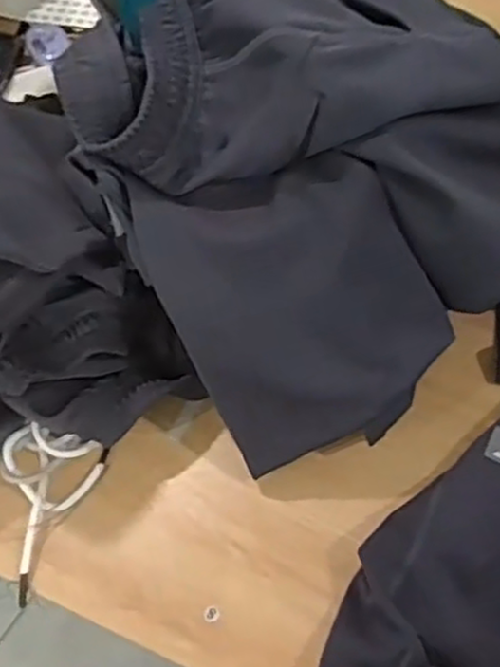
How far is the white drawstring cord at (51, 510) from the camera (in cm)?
53.4
